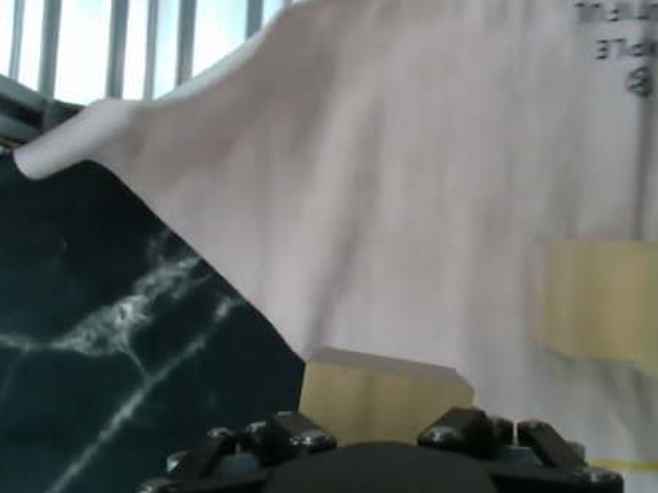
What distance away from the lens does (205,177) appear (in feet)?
1.306

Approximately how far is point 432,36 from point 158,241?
0.657 feet

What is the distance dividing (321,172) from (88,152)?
125 mm

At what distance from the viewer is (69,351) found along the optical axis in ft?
1.321

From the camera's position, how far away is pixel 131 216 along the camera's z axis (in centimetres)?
40.1

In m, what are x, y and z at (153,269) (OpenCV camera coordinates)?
(-0.101, 0.013, 0.400)

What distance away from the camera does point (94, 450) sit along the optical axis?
0.402 m

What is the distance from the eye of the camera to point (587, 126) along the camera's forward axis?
38.5 cm

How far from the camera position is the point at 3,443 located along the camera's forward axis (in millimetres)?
403

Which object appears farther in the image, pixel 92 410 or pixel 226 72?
pixel 92 410

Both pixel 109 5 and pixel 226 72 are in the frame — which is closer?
pixel 226 72

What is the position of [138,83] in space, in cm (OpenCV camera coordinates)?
(-11.0, -9.5, 40.3)

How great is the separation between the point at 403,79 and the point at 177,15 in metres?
0.138

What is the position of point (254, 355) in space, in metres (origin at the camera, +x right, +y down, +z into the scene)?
(-0.043, 0.063, 0.396)

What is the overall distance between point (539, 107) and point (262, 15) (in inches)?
6.84

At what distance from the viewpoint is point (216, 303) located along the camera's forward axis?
398mm

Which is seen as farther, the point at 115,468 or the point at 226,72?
the point at 115,468

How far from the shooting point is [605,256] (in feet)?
1.070

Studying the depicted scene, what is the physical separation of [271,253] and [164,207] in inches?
2.65

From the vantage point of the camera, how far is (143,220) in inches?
15.78

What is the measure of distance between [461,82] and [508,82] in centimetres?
2.8
